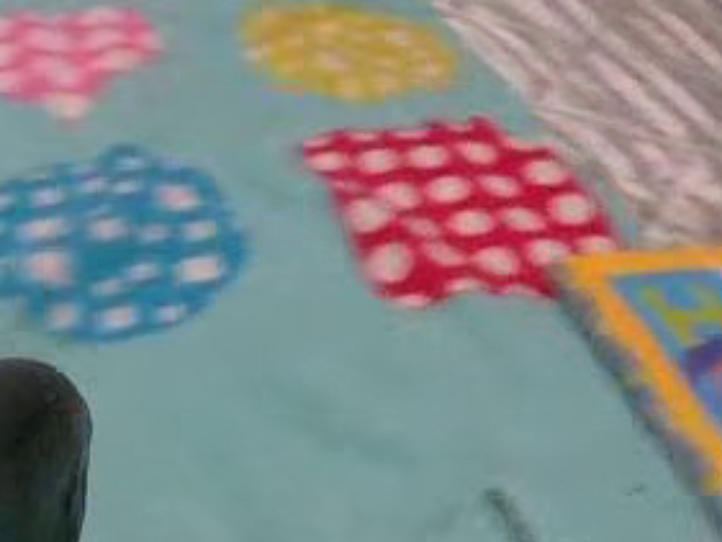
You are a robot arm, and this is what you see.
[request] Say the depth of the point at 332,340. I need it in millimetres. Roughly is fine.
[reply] ~421 mm.
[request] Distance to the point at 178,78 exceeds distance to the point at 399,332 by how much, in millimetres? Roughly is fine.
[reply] ~158 mm.
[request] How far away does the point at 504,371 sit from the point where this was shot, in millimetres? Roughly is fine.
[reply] ~418 mm.
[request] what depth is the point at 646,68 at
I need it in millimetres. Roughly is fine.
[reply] ~680 mm.
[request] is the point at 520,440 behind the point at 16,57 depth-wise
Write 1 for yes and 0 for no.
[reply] 0
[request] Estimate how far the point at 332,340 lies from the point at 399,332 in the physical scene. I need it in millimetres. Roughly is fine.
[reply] ~29 mm.
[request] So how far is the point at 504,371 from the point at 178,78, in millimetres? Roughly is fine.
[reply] ~273 mm.
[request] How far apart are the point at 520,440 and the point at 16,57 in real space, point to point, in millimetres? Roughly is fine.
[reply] ~366 mm.
